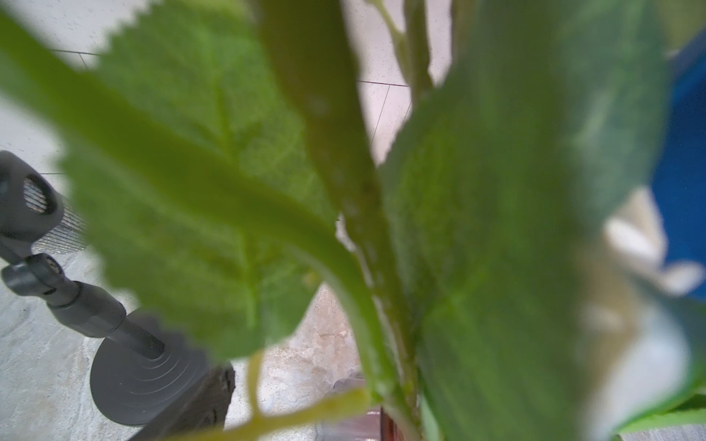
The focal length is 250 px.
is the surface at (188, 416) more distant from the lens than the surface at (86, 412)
No
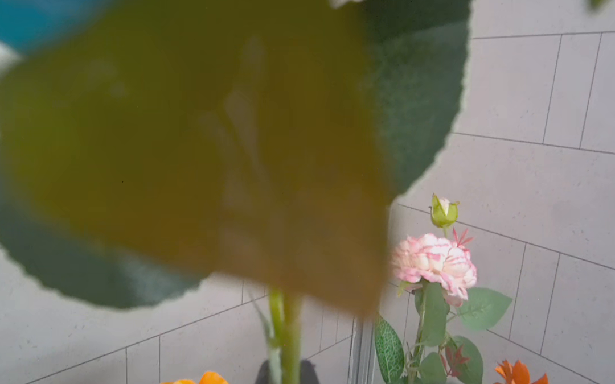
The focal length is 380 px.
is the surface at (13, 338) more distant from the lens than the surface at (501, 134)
No
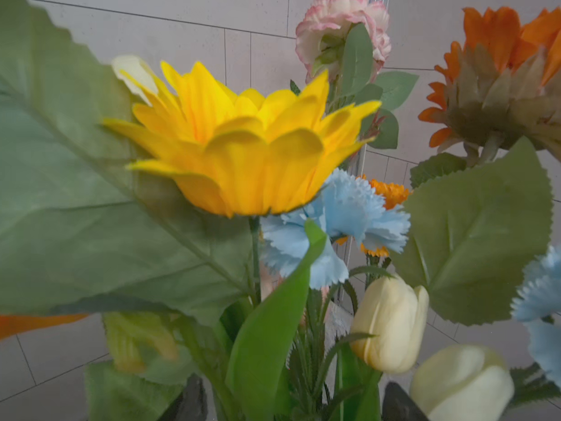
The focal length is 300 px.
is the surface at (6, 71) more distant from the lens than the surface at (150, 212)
No
